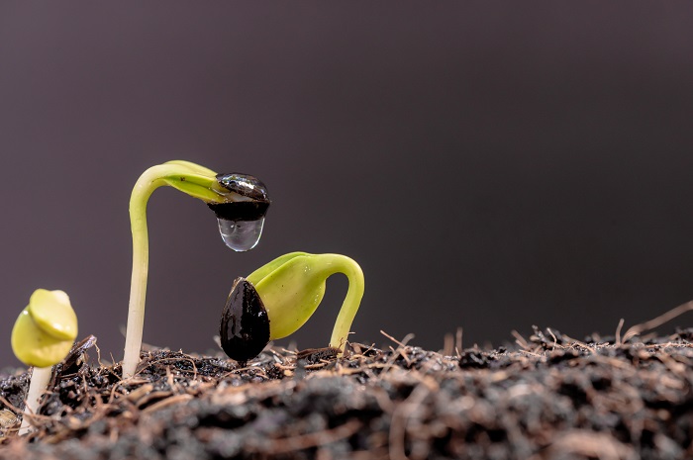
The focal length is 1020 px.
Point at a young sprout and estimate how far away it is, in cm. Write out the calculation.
Pixel: (222, 200)
Edge pixels: (123, 376), (230, 174)
Size in pixels = sqrt((230 - 123)^2 + (376 - 174)^2) = 229 px
Real size: about 2.8 cm
Depth = focal length * real size / size in pixels = 1020 * 2.8 / 229 = 12.5 cm
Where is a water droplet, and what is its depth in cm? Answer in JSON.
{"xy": [241, 233], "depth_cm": 12.7}
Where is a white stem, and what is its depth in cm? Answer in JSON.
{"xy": [35, 395], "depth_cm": 11.5}
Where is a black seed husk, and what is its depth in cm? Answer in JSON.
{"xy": [244, 322], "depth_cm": 12.3}
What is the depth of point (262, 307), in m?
0.124
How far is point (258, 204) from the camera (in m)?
0.124
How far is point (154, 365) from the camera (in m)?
0.124
